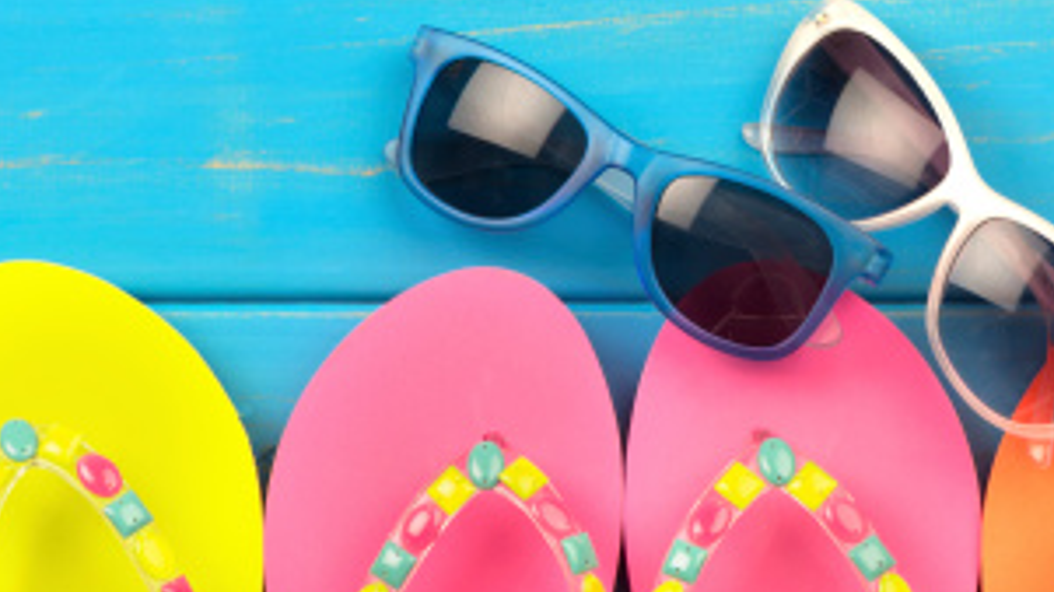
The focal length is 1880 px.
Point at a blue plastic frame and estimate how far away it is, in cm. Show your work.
Position in the image: (646, 190)
Opposite edges: (414, 85), (877, 281)
Apparent size = sqrt((877 - 414)**2 + (281 - 85)**2) = 503 px
Actual size ~ 13.7 cm
Distance from the camera = focal length * actual size / apparent size = 1880 * 13.7 / 503 = 51.2 cm
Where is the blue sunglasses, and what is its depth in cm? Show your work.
Position in the image: (677, 201)
Opposite edges: (414, 96), (835, 299)
Apparent size = sqrt((835 - 414)**2 + (299 - 96)**2) = 467 px
Actual size ~ 12.8 cm
Distance from the camera = focal length * actual size / apparent size = 1880 * 12.8 / 467 = 51.5 cm
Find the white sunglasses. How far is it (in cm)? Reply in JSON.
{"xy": [992, 253], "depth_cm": 51.3}
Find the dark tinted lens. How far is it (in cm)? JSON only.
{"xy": [1031, 327], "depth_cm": 52.3}
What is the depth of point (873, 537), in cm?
51.5
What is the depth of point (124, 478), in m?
0.531
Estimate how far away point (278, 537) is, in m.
0.528
